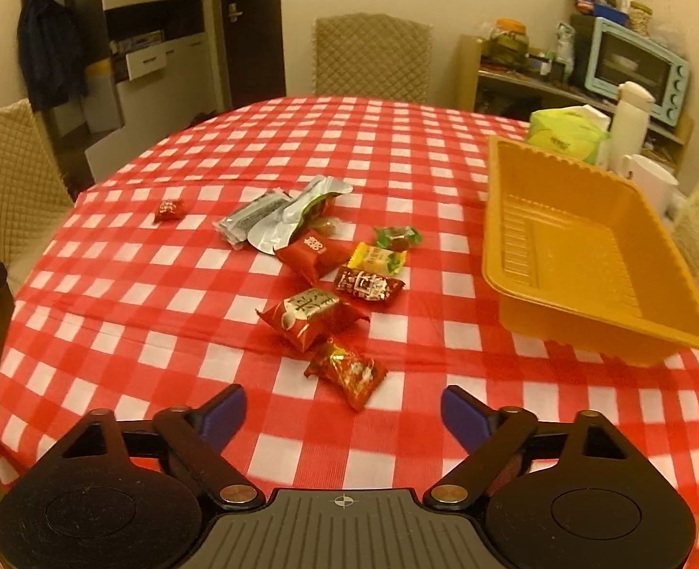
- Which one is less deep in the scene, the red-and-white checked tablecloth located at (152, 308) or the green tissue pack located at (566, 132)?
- The red-and-white checked tablecloth.
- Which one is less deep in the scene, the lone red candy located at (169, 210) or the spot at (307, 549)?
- The spot at (307, 549).
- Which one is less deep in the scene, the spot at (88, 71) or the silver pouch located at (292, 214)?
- The silver pouch located at (292, 214).
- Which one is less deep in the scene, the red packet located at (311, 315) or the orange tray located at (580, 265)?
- The red packet.
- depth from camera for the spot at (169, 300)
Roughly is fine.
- Roughly 28 centimeters.
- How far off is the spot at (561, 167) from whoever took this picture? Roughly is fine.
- Roughly 36 centimeters.
